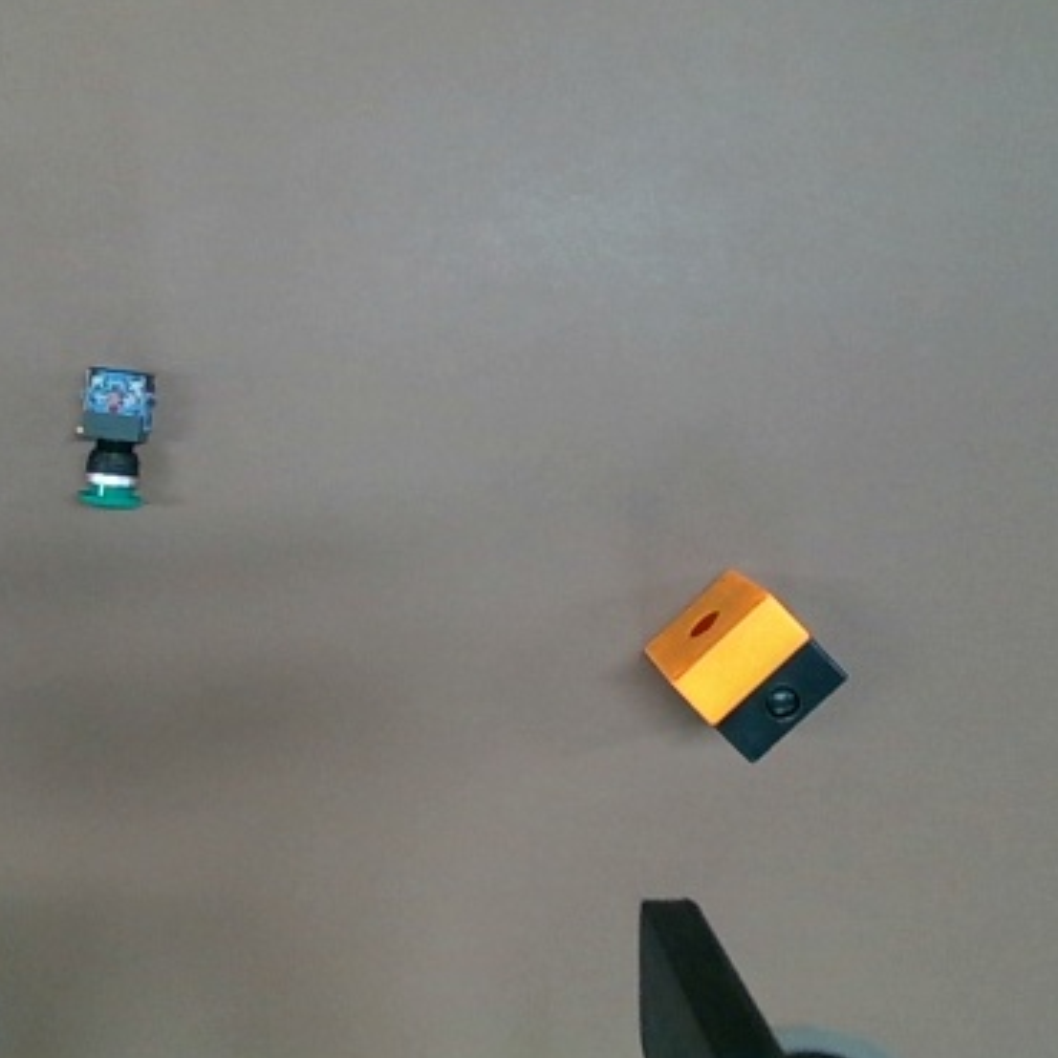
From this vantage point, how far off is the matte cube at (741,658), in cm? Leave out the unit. 59.4
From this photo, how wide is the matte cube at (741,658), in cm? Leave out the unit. 8.8
